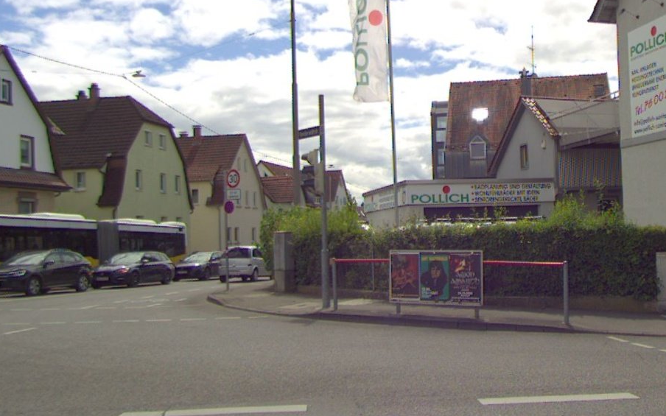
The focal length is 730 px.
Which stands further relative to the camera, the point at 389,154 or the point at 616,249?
the point at 389,154

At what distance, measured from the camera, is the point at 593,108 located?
74.3 feet

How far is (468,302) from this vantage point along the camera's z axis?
1292 centimetres

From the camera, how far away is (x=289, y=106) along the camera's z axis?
1144 inches

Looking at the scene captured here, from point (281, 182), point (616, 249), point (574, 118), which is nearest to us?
point (616, 249)

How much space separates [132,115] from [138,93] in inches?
113

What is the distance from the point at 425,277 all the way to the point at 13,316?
8399 millimetres

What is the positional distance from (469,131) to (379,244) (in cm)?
3621

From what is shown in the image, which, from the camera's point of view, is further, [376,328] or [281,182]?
[281,182]

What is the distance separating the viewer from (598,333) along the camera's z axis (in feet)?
34.2

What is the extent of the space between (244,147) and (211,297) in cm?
4802

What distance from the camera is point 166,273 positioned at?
108 feet

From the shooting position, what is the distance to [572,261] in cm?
1317

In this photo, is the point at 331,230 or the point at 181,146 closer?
the point at 331,230

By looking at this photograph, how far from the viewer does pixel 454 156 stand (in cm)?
5046

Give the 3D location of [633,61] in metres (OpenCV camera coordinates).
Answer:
(8.82, -4.16, 20.31)

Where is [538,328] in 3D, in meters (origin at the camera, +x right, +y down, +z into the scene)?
(3.23, 1.82, 11.02)

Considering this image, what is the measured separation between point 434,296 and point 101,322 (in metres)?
6.12

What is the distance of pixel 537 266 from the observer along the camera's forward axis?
13330 mm

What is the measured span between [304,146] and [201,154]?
49.1 metres

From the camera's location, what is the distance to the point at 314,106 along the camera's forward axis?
15.2 metres

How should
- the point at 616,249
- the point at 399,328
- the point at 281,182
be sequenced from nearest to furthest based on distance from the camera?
the point at 399,328 → the point at 616,249 → the point at 281,182

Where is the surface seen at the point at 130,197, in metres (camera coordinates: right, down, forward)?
(-12.45, -0.62, 47.76)
